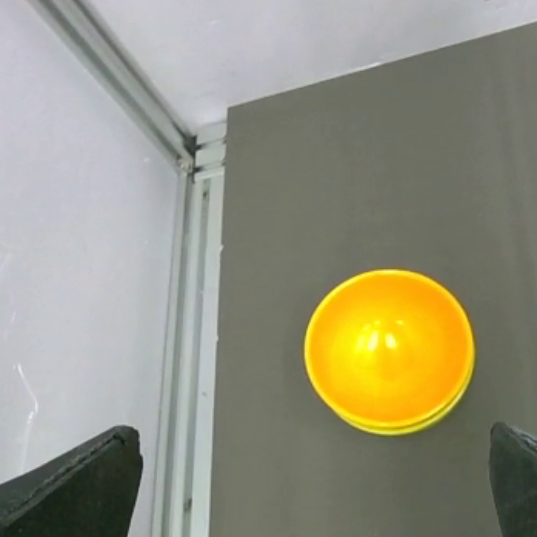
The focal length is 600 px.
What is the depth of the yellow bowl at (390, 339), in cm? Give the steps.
Actual size: about 11.4 cm
Edges: (323, 298), (456, 401)
Size in pixels = sqrt((456 - 323)^2 + (401 - 298)^2) = 168 px
Depth = focal length * actual size / size in pixels = 600 * 11.4 / 168 = 40.7 cm
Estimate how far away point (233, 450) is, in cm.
50.5
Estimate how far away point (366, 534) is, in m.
0.444
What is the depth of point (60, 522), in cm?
10.4
